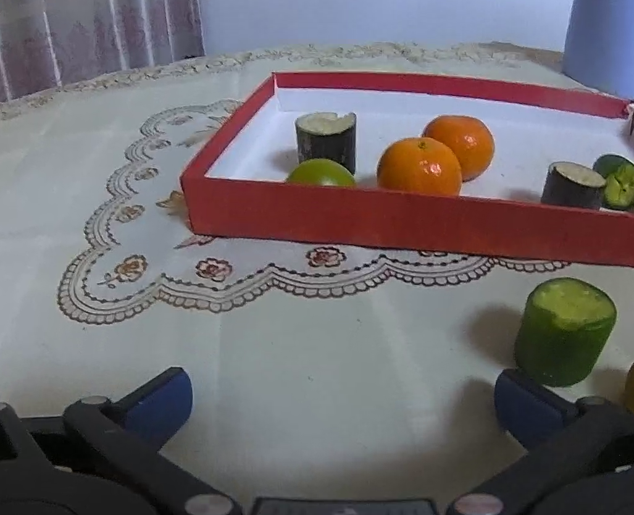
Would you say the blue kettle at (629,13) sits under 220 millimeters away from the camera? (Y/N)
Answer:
N
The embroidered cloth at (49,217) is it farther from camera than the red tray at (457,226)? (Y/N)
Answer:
Y
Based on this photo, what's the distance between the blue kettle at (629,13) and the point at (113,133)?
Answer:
57.3 centimeters
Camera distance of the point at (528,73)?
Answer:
49.5 centimeters
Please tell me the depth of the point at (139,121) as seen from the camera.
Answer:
38.7 centimeters
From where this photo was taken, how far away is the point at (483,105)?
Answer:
33.6 centimeters
